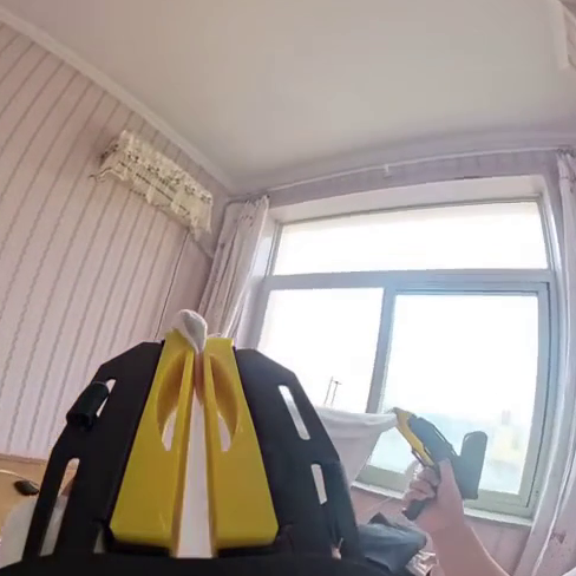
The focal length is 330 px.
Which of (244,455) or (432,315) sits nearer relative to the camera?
(244,455)

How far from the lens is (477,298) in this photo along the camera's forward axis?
6.514 feet

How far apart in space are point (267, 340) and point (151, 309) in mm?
948

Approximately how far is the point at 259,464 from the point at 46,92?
102.45 inches

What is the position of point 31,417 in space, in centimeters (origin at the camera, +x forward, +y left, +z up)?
(148.1, 151.3, -76.0)

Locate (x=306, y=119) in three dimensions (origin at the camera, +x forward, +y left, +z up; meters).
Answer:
(2.261, -0.175, 1.194)

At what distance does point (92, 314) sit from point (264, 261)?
1.504m

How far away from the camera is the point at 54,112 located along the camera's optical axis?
5.575ft

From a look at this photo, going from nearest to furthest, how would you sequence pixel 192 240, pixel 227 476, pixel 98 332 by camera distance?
1. pixel 227 476
2. pixel 98 332
3. pixel 192 240

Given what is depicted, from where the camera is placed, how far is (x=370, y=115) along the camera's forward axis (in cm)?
209.4

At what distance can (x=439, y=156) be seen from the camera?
7.038 feet

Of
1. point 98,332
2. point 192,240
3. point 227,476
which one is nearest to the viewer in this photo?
point 227,476

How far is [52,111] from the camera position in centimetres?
168.7

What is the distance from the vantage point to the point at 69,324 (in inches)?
69.78

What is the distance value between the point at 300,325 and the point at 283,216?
40.11 inches

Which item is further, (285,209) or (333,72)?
(285,209)

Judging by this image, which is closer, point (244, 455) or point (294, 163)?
point (244, 455)

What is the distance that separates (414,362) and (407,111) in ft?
5.174

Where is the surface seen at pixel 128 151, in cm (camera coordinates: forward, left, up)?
(205.0, 106.0, 98.8)

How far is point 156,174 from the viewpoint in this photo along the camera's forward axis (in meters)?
2.263

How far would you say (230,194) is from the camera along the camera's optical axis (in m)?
3.132

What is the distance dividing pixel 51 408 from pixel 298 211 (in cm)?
242.3

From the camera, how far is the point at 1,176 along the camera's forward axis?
55.92 inches
